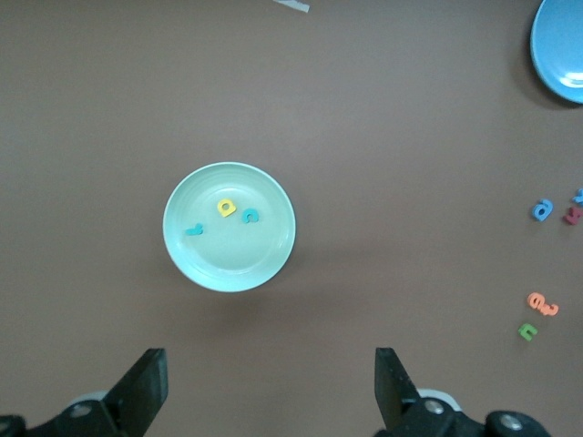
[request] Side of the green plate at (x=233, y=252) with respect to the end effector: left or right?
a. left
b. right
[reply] a. left
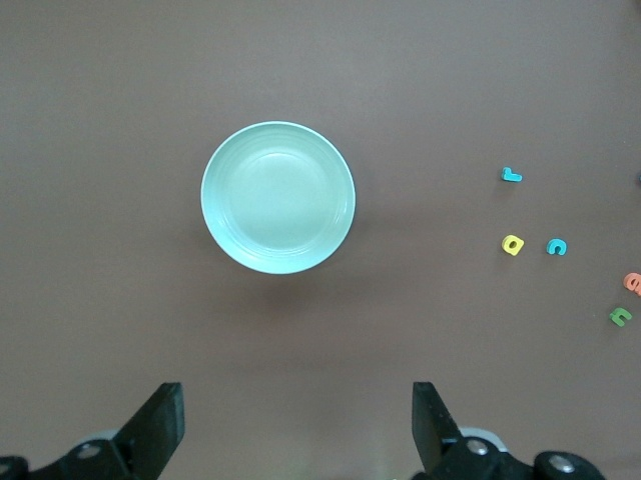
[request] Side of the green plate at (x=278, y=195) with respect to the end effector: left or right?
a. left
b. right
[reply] a. left
